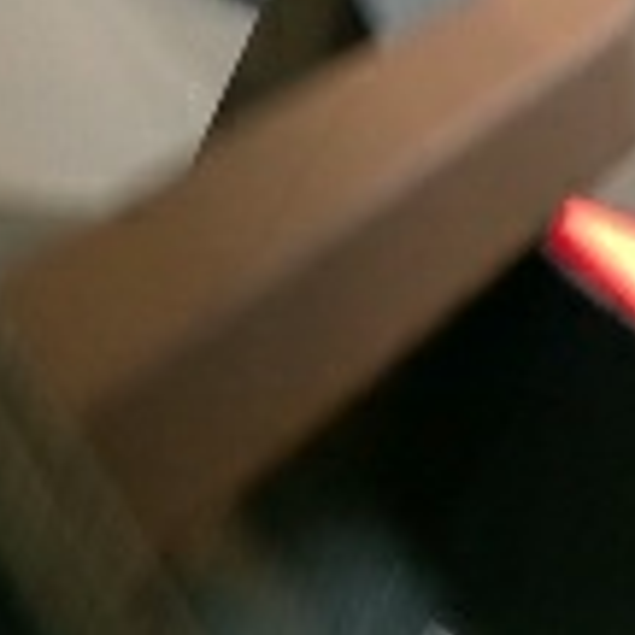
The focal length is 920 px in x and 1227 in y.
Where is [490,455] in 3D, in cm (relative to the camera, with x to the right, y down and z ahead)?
(3.0, 1.8, 15.9)

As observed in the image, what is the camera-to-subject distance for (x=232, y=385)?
10.5cm

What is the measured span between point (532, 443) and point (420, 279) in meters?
0.05

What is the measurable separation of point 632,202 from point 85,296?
0.52 meters

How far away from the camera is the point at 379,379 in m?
0.17

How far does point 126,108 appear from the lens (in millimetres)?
253

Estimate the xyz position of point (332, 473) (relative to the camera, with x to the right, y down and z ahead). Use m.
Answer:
(0.003, 0.021, 0.170)

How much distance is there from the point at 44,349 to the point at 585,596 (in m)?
0.09

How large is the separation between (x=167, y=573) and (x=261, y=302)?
39 mm

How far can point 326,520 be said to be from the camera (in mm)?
159

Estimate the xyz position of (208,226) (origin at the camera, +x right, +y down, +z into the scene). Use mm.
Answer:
(-12, -8, 108)

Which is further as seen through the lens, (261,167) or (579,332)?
(579,332)

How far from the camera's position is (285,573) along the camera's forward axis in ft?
0.47

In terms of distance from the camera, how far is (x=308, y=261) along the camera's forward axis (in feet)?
0.35

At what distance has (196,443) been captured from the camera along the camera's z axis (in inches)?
4.11

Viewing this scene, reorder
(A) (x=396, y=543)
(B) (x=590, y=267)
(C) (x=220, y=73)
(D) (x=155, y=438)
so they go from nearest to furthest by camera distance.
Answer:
(D) (x=155, y=438) < (A) (x=396, y=543) < (B) (x=590, y=267) < (C) (x=220, y=73)

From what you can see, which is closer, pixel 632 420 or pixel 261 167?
pixel 261 167

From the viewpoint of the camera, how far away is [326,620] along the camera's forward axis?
0.463 feet

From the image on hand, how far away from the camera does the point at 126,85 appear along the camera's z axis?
26.6 centimetres

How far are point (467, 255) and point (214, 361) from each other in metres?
0.04

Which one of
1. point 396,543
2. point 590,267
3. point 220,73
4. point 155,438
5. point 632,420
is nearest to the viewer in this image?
point 155,438

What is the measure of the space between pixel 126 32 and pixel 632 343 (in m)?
0.20

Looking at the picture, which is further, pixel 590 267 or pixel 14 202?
pixel 590 267
